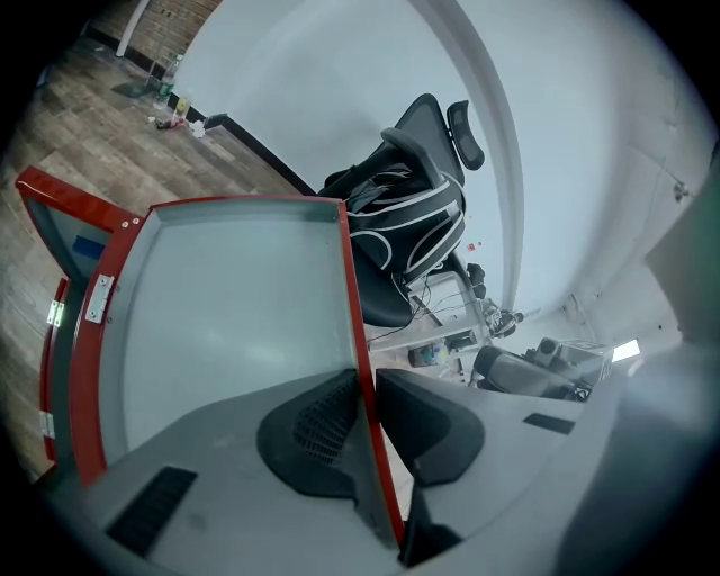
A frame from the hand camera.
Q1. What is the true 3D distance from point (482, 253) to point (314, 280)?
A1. 206.7 centimeters.

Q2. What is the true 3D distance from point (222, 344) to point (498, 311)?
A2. 113.9 centimeters.

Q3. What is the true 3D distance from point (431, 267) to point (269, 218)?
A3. 51.4 centimeters.

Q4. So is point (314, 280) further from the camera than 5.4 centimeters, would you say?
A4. Yes.

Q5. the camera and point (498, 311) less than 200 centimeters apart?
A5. Yes.

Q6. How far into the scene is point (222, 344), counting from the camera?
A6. 10.4 centimeters.

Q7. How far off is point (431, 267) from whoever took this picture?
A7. 54.4 centimeters.

